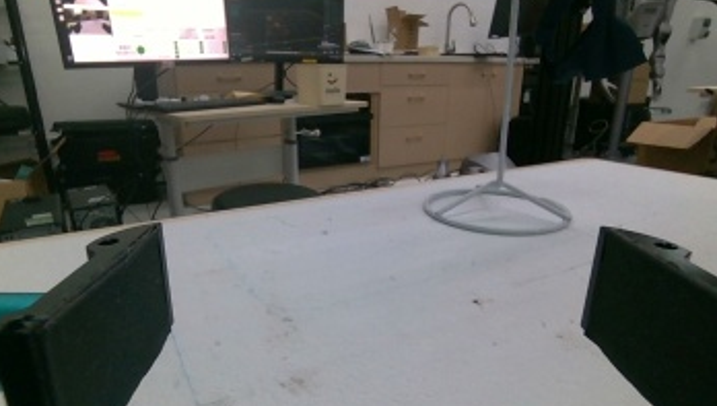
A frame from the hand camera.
Prompt: Of the point at (674, 89) and the point at (145, 110), which is a longer way from the camera?
Response: The point at (674, 89).

Prompt: Which is farther out, the point at (516, 256) or the point at (666, 196)?
Response: The point at (666, 196).

Prompt: How far from the camera would you say the point at (619, 238) is? Round it.
Response: Approx. 0.1 m.

Prompt: Estimate the distance between the camera and the point at (497, 106). Round it.
Response: Approx. 3.4 m.

Prompt: What's the z-distance of the point at (69, 102) from the camera? Round it.
Response: Approx. 2.6 m.

